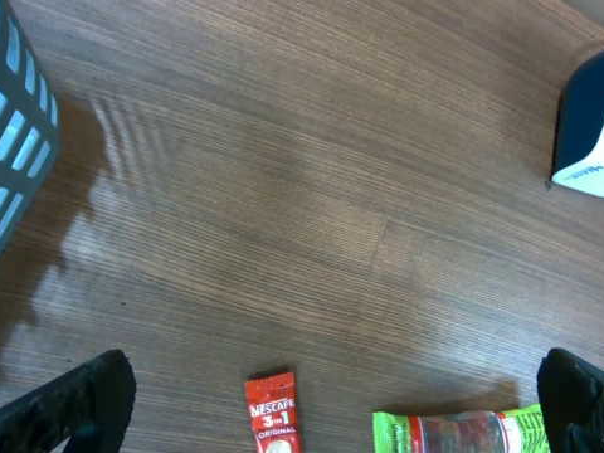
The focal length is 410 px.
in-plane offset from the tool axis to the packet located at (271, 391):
left by 4.7 centimetres and down by 15.6 centimetres
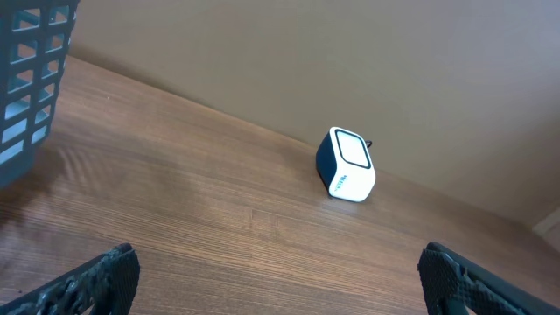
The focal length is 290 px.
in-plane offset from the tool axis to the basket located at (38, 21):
left by 17.9 centimetres and up by 7.2 centimetres
